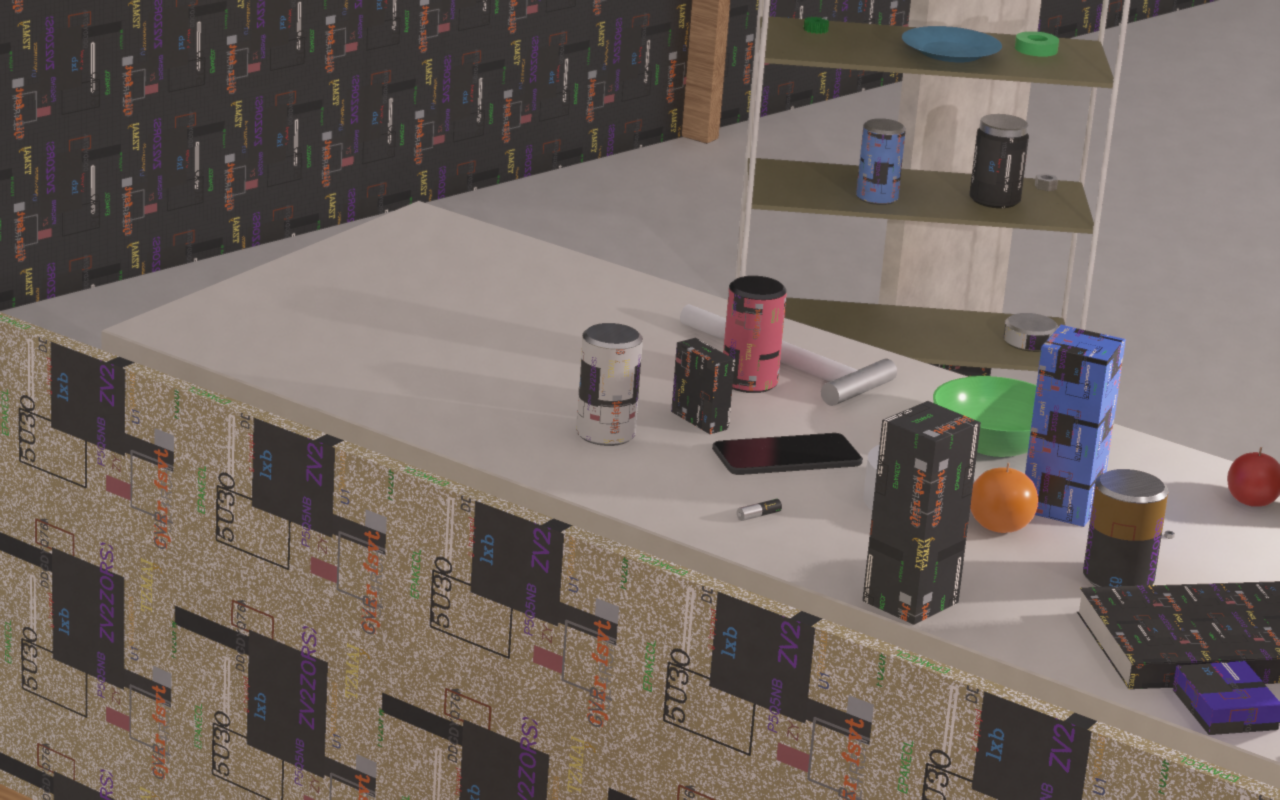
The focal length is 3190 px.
Question: Work out whether the can located at (1125, 529) or the point at (283, 172) is the more distant one. Tell me briefly.
Answer: Looks like the point at (283, 172).

Question: Depth estimate for the phone located at (787, 453), please. Tell me briefly.
Answer: 3.49 meters or so.

Question: farther from camera: the point at (775, 344) than the box located at (920, 511)? (Y/N)
Answer: Y

Question: For this image, is the point at (927, 480) less than 1.3 meters away from the camera? (Y/N)
Answer: N

Question: Is the separation between the point at (621, 429) and the camera under 7 meters? (Y/N)
Answer: Y

Question: What distance is the point at (526, 402) from the camera at? Tell me briefly.
Answer: Somewhere near 3.58 meters.

Question: I'd like the distance from the camera to the point at (1088, 565). Tell me briefly.
Answer: Roughly 3.26 meters from the viewpoint.

